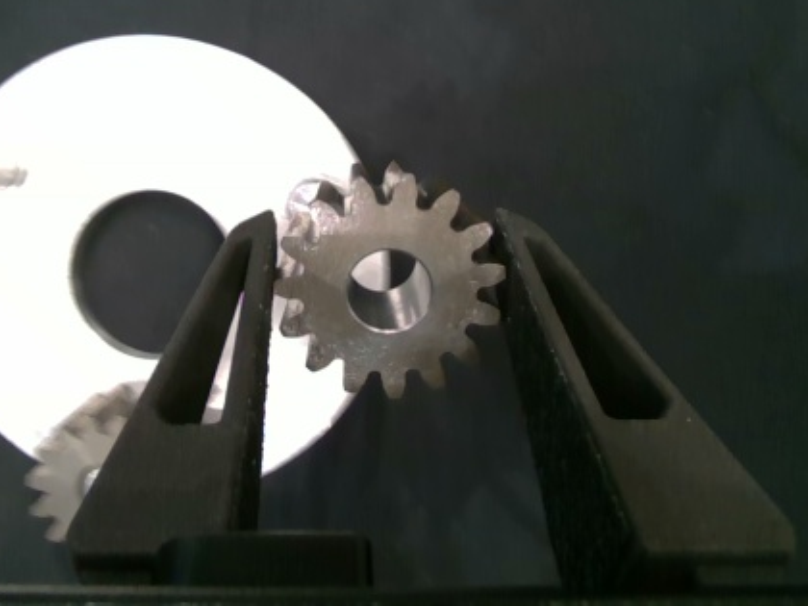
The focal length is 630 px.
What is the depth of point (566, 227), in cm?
18.7
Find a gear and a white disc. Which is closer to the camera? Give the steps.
Gear: pixel (385, 326), depth ~ 11.3 cm
White disc: pixel (137, 114), depth ~ 17.8 cm
Compare the depths: 11.3 < 17.8
Answer: gear
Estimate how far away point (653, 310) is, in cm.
18.9
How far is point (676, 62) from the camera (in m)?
0.181
